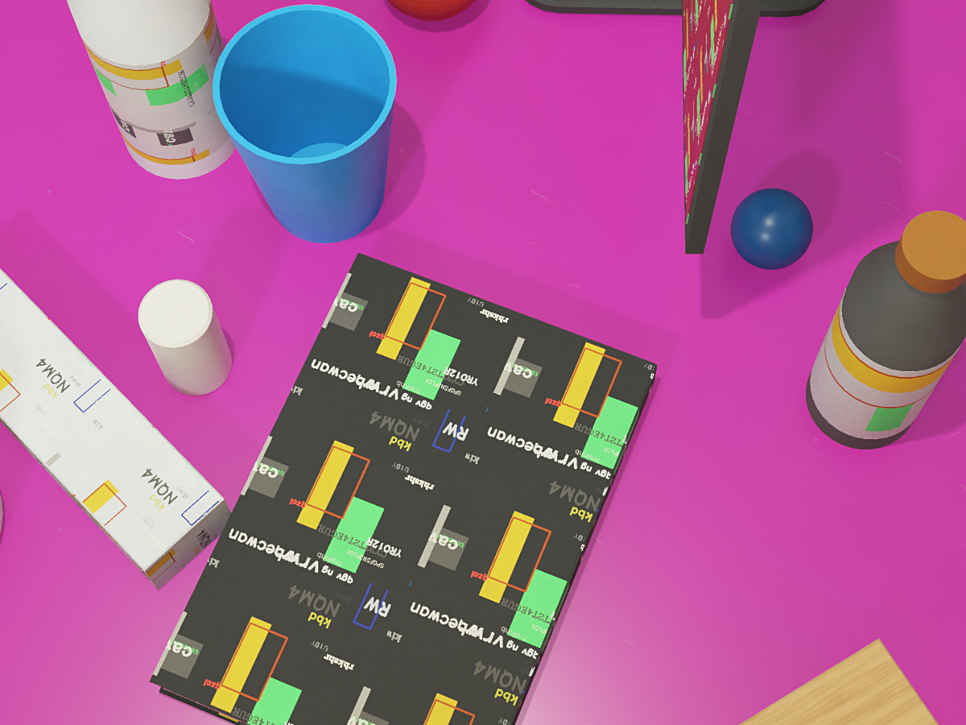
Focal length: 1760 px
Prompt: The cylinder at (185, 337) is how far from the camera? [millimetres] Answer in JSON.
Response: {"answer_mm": 793}

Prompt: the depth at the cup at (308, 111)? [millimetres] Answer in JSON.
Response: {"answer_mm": 873}

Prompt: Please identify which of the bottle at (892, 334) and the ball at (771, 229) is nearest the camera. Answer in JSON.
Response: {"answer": "bottle"}

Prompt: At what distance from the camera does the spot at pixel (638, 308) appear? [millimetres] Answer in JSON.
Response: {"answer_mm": 864}

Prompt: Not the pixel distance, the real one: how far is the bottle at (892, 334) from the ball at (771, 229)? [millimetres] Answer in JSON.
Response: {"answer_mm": 130}

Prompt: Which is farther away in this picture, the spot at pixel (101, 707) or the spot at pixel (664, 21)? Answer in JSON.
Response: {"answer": "spot at pixel (664, 21)"}

